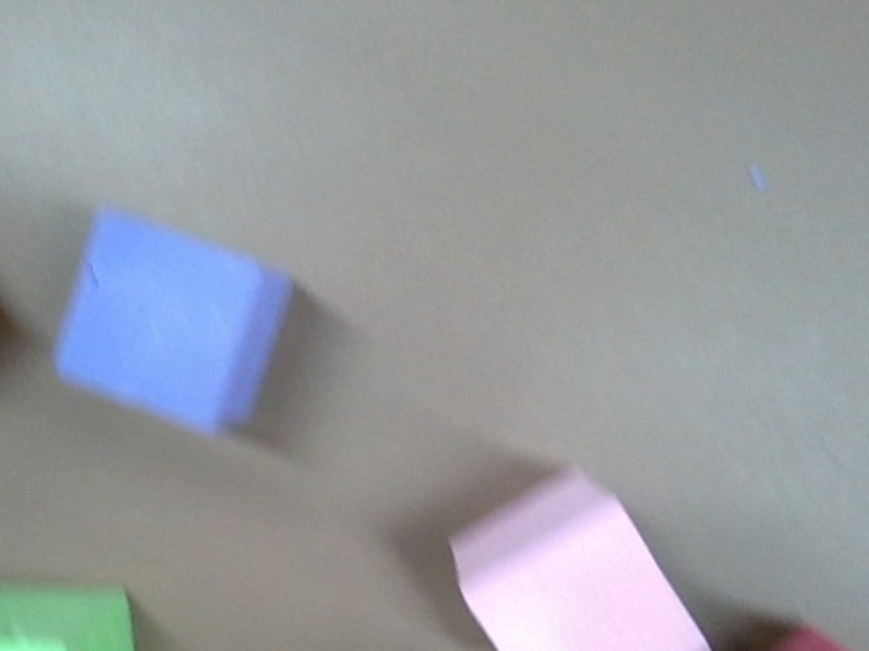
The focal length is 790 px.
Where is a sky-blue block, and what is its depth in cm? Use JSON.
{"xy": [174, 316], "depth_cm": 26.2}
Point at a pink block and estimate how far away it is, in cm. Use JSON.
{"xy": [564, 589], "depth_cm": 25.6}
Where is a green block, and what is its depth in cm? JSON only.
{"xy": [63, 633], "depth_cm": 29.4}
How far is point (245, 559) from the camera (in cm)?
33.2
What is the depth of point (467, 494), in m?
0.32
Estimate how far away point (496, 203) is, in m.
0.30
